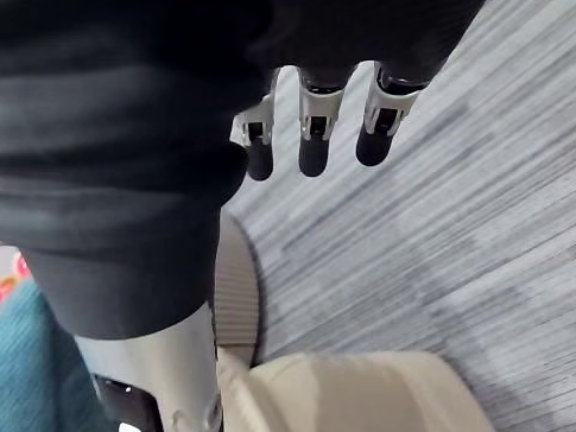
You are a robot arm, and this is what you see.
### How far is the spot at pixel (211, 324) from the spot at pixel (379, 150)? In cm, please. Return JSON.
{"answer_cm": 13.4}

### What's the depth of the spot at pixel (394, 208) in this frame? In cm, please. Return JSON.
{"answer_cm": 65.9}

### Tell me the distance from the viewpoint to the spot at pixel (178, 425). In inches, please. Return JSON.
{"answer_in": 2.8}

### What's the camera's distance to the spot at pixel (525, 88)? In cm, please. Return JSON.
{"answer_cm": 60.0}

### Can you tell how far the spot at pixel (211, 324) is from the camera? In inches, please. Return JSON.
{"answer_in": 2.9}

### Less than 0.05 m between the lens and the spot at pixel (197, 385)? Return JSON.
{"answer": false}

